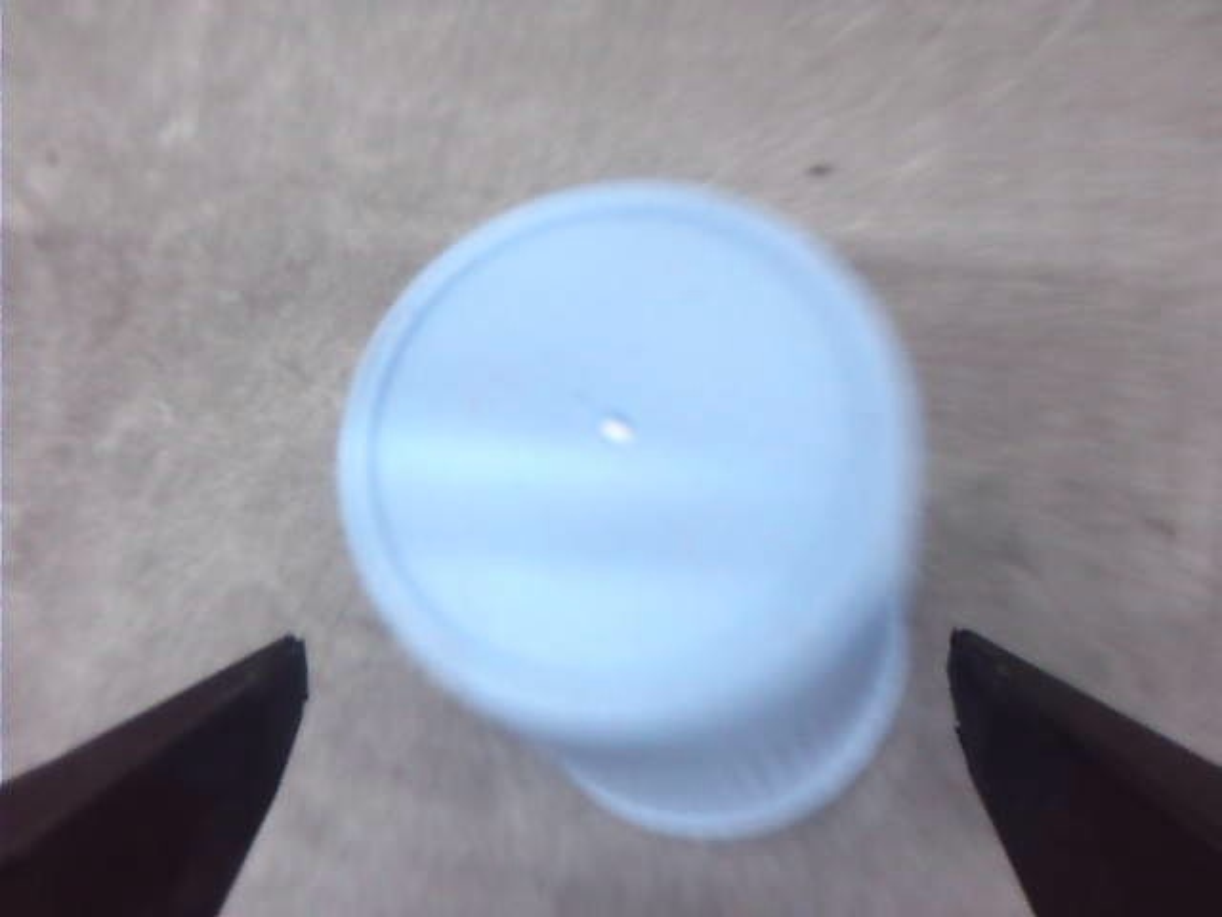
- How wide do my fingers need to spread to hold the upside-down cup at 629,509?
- about 6 centimeters
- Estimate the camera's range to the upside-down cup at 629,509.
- about 8 centimeters
